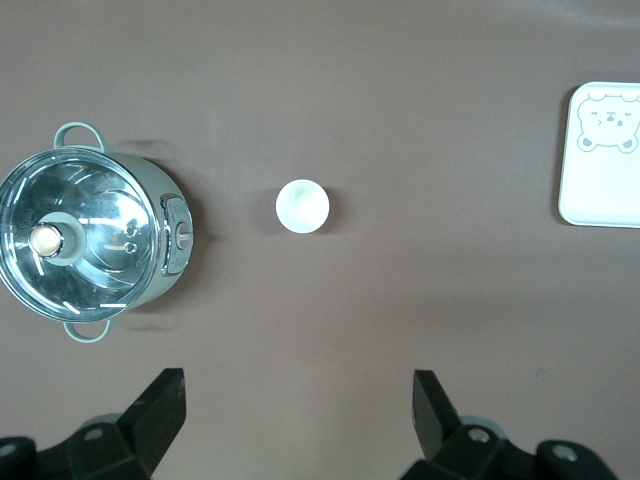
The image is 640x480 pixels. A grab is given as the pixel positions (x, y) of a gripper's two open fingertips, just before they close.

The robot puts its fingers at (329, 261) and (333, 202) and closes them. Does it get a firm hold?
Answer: No

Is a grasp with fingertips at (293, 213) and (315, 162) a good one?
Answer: No

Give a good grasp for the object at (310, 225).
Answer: [[304, 176], [305, 235]]

